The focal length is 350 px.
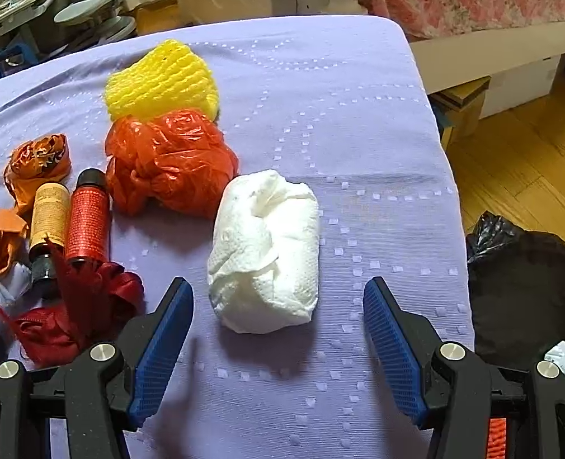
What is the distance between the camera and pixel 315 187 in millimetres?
168

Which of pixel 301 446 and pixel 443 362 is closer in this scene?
pixel 443 362

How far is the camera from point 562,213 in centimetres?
80.7

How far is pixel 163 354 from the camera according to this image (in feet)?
0.277

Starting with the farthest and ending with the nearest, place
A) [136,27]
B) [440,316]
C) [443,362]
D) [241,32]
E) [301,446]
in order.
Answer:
[136,27]
[241,32]
[440,316]
[301,446]
[443,362]

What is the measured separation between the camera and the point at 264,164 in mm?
183

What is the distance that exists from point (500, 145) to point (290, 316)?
1.194 m

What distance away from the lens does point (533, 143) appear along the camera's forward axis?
3.214 ft

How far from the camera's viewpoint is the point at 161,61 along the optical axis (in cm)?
17.9

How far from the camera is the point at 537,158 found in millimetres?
941

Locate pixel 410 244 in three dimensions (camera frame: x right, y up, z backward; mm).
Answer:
(55, -7, -142)

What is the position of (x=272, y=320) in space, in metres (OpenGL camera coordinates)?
(-0.003, -0.029, -0.109)

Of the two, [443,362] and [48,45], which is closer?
[443,362]

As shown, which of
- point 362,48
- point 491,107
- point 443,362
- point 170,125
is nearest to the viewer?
point 443,362

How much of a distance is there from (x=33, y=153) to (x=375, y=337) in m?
0.212

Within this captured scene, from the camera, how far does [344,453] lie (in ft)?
0.319

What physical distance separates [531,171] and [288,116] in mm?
1085

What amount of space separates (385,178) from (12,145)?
0.324 meters

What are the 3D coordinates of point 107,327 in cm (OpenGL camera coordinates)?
(-7.0, -4.1, -12.3)

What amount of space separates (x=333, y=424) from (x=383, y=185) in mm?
111

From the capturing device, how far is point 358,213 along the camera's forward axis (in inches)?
6.13

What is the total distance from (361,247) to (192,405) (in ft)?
0.307

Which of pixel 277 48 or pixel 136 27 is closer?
pixel 277 48
